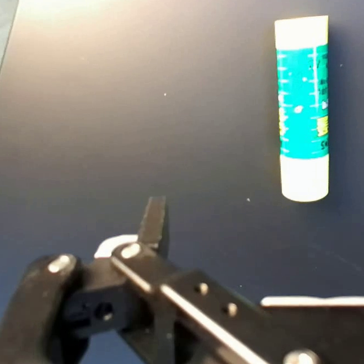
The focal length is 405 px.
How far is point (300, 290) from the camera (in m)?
0.330
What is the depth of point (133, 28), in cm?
27.9
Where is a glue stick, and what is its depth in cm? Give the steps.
Position in the image: (304, 105)
Opposite edges: (301, 18), (302, 202)
Apparent size = sqrt((302 - 301)^2 + (202 - 18)^2) = 184 px
True size: about 11.6 cm
Distance from the camera = focal length * true size / apparent size = 405 * 11.6 / 184 = 25.5 cm
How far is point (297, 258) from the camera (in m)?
0.321
